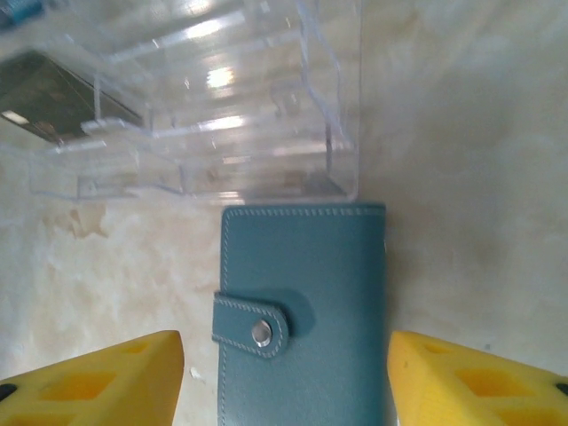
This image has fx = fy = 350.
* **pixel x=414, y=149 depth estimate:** 0.14 metres
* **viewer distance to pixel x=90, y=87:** 0.15 metres
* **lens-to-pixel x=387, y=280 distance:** 0.14 metres
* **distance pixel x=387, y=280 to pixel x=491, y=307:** 0.04 metres
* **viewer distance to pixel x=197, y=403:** 0.18 metres
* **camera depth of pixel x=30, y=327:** 0.27 metres
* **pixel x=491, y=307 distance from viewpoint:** 0.12 metres
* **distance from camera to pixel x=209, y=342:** 0.18 metres
